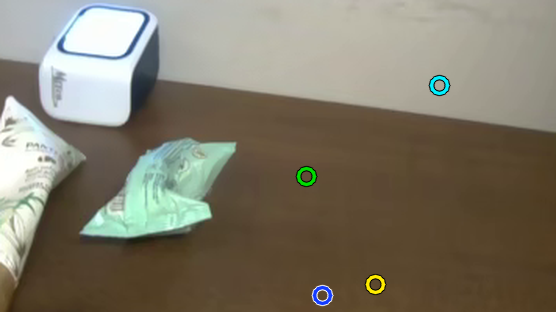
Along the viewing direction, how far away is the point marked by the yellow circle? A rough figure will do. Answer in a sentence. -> The camera is separated from the point marked by the yellow circle by 350 mm.
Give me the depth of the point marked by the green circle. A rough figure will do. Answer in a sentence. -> The point marked by the green circle has a depth from the camera of 469 mm.
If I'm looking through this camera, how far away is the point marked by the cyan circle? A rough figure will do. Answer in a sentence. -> The camera's distance to the point marked by the cyan circle comes out to 592 mm.
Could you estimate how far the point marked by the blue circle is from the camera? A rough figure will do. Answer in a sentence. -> The depth at the point marked by the blue circle is 339 mm.
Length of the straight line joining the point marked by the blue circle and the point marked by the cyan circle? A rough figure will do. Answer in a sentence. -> Between the point marked by the blue circle and the point marked by the cyan circle, the distance is 350 mm.
